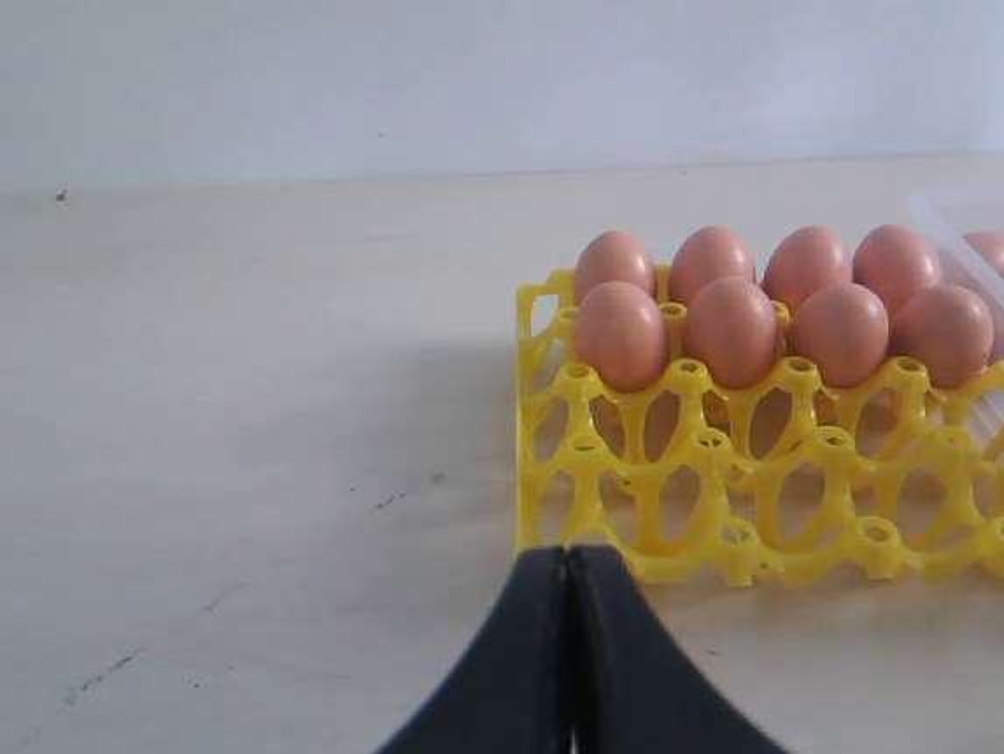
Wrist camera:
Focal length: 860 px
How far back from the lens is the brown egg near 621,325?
The z-distance from the camera to the brown egg near 621,325 is 35.8cm.
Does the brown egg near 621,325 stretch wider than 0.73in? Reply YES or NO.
YES.
